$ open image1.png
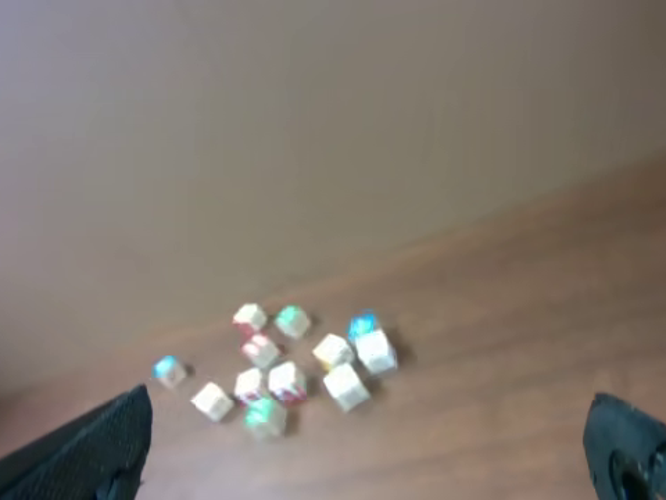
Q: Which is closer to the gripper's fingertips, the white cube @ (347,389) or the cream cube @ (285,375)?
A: the white cube
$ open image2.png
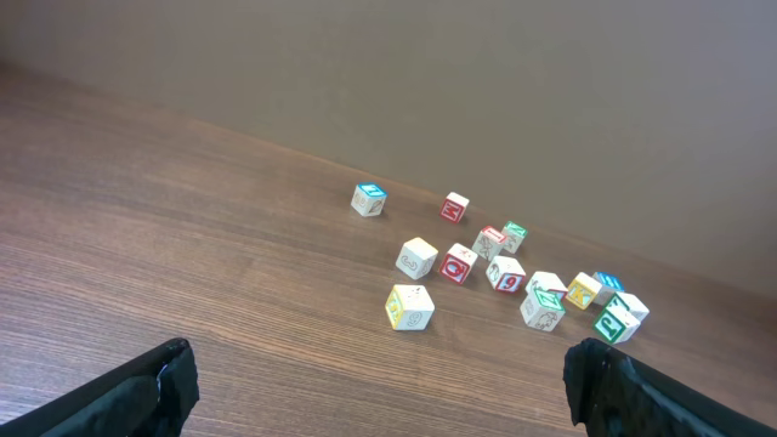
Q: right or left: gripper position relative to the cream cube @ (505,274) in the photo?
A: left
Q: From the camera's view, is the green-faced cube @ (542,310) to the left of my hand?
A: no
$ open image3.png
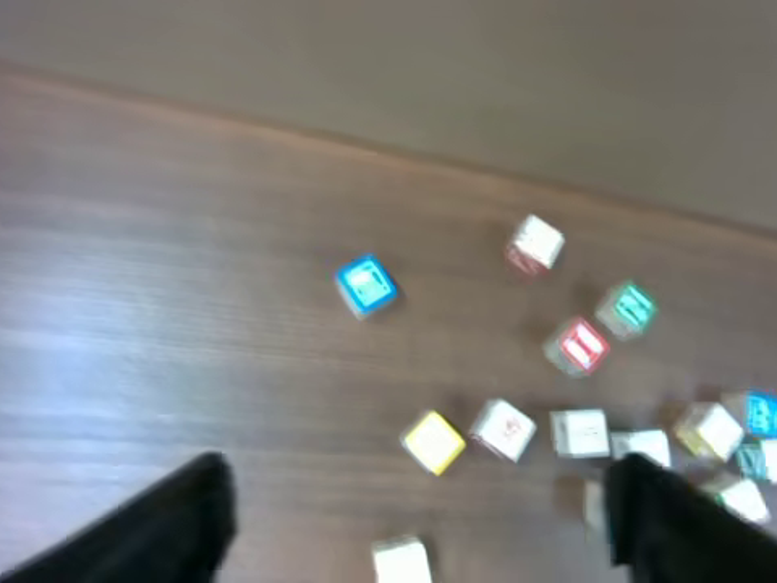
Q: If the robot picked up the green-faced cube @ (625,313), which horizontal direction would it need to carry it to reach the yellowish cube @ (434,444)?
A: left
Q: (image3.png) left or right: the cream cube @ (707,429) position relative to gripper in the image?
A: right
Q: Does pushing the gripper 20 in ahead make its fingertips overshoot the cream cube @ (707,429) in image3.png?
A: yes
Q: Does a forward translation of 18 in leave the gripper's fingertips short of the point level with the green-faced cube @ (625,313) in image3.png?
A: no
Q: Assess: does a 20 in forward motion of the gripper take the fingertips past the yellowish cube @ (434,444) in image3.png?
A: yes
